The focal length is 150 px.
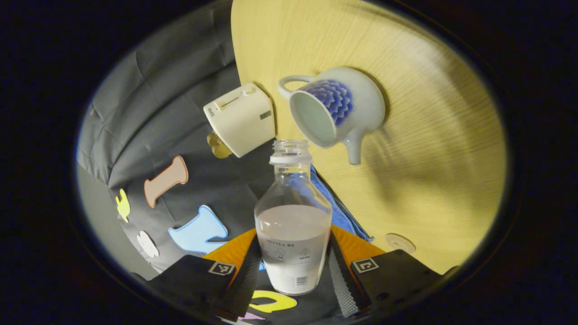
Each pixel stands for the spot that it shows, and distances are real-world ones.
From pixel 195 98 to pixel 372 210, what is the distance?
0.64 meters

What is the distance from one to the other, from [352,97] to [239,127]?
0.29 metres

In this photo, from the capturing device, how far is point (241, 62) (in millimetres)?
303

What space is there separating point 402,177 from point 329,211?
0.429 ft

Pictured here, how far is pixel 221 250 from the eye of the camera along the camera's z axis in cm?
8.2

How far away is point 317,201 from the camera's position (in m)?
0.10

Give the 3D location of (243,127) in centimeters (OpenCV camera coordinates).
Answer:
(-11.5, -10.6, 33.6)

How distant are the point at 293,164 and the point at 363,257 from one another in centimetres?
9.3

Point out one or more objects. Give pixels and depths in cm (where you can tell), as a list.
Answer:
- water bottle (292, 226)
- open teapot (334, 108): 9.5 cm

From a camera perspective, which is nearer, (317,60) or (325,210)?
(325,210)

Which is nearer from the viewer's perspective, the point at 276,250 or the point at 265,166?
the point at 276,250

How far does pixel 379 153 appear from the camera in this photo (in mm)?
168

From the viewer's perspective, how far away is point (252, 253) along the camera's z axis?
0.09 metres

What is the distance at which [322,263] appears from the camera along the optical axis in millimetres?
103

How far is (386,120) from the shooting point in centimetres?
12.5

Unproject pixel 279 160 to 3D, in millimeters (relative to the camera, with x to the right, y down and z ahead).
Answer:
(-7, -4, 103)

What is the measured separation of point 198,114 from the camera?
39.6 cm

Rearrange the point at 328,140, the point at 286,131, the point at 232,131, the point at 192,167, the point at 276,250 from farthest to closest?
the point at 192,167
the point at 286,131
the point at 232,131
the point at 328,140
the point at 276,250
